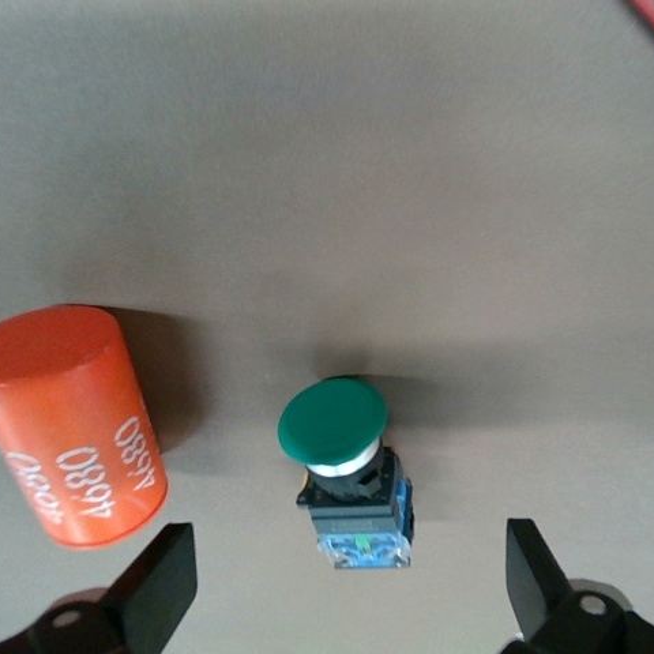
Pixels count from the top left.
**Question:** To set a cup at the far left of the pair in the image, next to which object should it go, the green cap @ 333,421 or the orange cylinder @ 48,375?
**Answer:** the orange cylinder

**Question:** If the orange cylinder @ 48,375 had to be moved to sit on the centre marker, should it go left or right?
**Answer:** right

